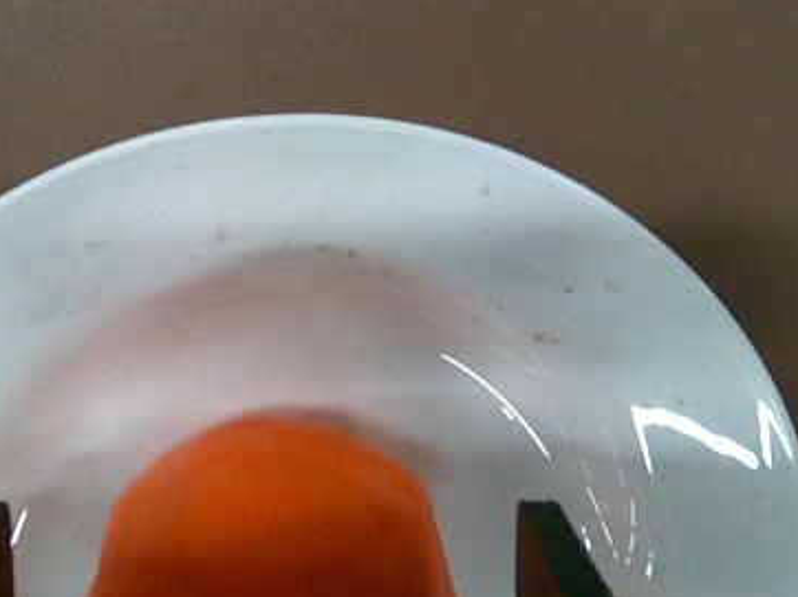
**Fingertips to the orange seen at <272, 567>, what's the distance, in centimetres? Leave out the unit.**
1.0

